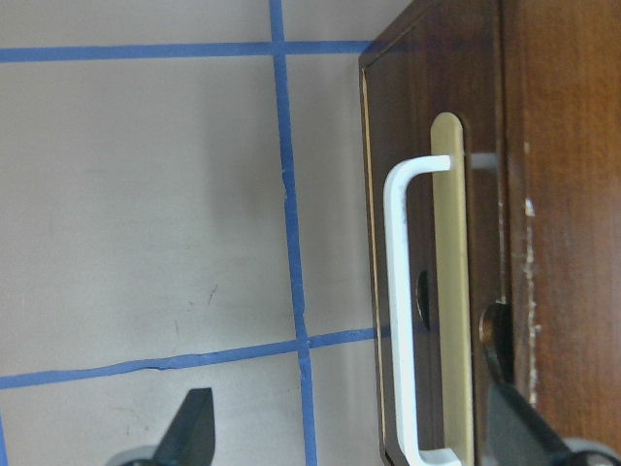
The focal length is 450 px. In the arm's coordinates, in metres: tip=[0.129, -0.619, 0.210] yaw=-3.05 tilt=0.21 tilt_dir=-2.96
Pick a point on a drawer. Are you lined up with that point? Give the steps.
Drawer: pixel (441, 242)
Going straight down, the gripper lands at: (273, 282)
Error right in the picture ≈ 0.074 m
Error up in the picture ≈ 0.045 m
Picture right, in the arm's axes = (cos(yaw), sin(yaw)) = (cos(-3.05), sin(-3.05)) = (-0.996, -0.091)
Picture up, in the arm's axes = (-sin(yaw), cos(yaw)) = (0.091, -0.996)
Move = error right × picture right + error up × picture up = 0.074 × (-0.996, -0.091) + 0.045 × (0.091, -0.996) = (-0.070, -0.052) m
Goal = tip + move = (0.129, -0.619) + (-0.070, -0.052) = (0.059, -0.671) m
Length of the move = √((-0.070)² + (-0.052)²) = 0.087 m
Lined up (within 0.02 m)? 0.087 ≥ 0.02, so no
